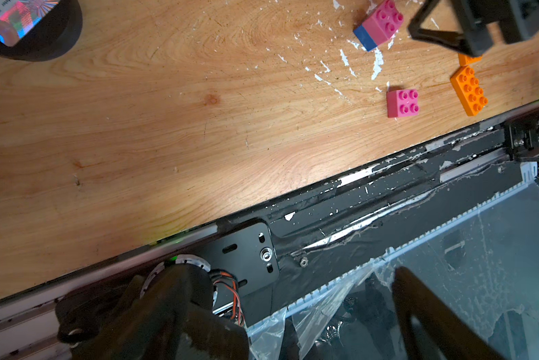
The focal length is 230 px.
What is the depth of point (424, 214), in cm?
32.8
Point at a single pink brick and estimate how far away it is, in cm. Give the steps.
Position in the image: (402, 102)
Edges: (387, 104), (417, 102)
Apparent size = sqrt((417 - 387)**2 + (104 - 102)**2) = 30 px
Actual size ~ 3.6 cm
Depth = focal length * actual size / apparent size = 230 * 3.6 / 30 = 27.6 cm
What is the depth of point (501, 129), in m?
0.371
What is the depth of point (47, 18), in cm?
18.0
